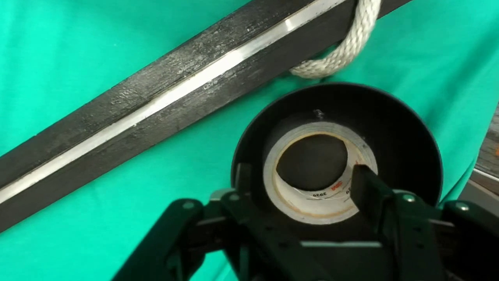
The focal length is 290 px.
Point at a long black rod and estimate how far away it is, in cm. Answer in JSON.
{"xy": [128, 96], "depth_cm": 27.0}
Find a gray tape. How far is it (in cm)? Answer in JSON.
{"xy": [304, 203], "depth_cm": 27.9}
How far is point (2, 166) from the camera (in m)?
0.294
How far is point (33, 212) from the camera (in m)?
0.304
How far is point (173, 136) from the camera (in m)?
0.293
